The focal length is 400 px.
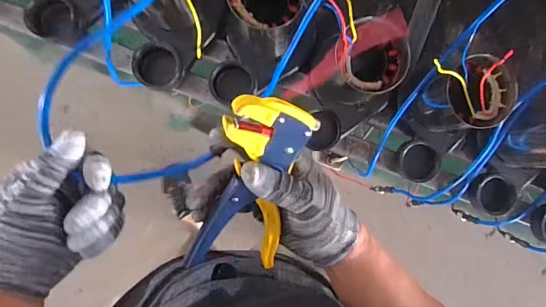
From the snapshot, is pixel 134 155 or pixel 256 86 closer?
pixel 256 86

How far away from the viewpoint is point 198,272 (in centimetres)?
53.3

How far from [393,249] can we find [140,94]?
1.096 metres

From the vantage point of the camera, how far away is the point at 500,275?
1.371m

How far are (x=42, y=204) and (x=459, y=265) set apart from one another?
146.2 cm

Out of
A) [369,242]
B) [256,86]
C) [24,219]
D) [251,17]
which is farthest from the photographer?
[256,86]

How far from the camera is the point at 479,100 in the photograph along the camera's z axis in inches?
18.78

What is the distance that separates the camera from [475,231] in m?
1.393

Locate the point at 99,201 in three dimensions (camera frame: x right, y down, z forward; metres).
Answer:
(-0.140, 0.039, 0.351)

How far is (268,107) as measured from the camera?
30.8 centimetres

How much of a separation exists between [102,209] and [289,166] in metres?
0.159

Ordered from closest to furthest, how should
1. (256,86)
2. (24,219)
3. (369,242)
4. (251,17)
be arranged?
(24,219) → (369,242) → (251,17) → (256,86)

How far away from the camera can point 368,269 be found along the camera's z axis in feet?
1.225

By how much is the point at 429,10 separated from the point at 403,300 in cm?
47.9

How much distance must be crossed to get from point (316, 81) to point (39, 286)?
0.420 meters

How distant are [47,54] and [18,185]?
3.996 feet

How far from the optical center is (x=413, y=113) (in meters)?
0.603

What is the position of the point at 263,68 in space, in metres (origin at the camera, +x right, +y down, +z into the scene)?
(-0.011, -0.126, 0.588)

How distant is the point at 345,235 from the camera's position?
1.167ft

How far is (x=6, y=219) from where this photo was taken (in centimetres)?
32.2

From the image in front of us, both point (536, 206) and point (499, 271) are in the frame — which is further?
point (499, 271)

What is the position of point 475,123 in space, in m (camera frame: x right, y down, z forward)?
(0.274, -0.041, 0.503)

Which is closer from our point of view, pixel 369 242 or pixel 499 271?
pixel 369 242
